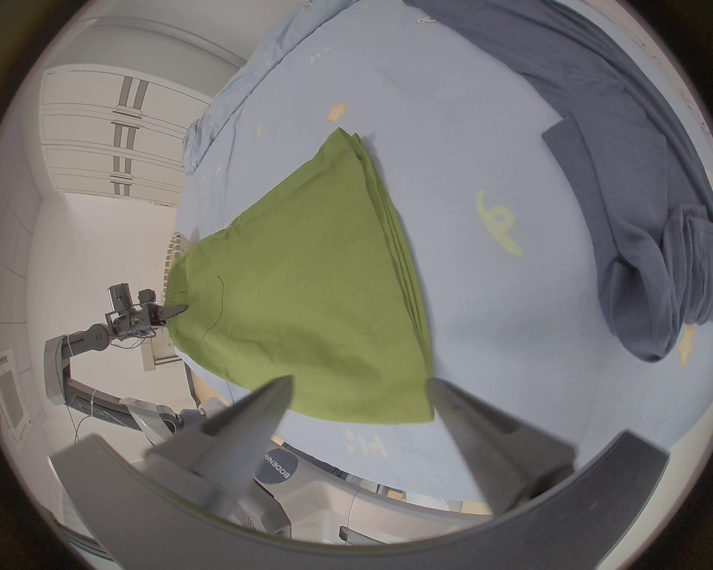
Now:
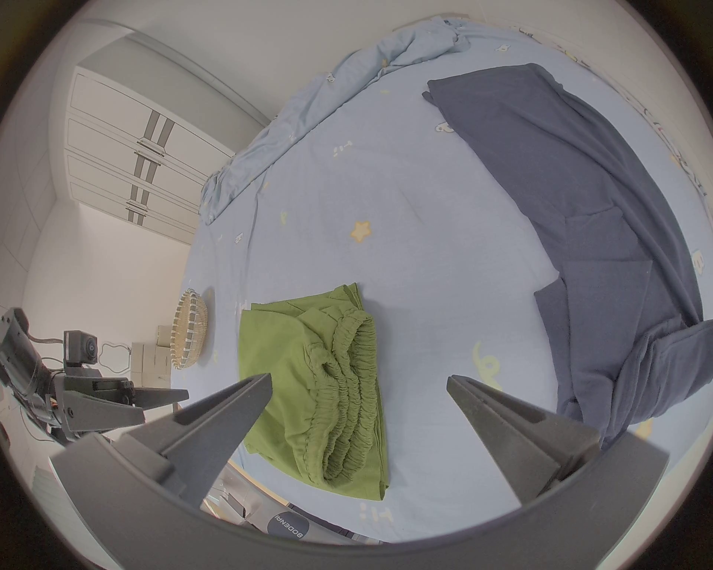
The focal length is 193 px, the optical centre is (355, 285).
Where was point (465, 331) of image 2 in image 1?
[462, 179]
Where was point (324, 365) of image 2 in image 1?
moved
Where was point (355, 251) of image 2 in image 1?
[330, 130]
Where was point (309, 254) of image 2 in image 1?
[283, 151]
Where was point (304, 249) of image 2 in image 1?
[278, 149]
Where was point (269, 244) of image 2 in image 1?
[246, 159]
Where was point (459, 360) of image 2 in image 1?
[458, 215]
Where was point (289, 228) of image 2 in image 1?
[264, 137]
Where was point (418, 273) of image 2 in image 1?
[399, 131]
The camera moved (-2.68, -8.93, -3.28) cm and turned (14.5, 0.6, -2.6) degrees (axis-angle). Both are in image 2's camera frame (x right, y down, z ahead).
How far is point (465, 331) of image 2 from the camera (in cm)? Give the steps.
Same point in image 1: (462, 179)
Lens distortion: too large to triangulate
Depth by eye ≈ 17.4 cm
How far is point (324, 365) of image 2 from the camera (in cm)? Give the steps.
Same point in image 1: it moved, so can't triangulate
Depth by eye ≈ 18.8 cm
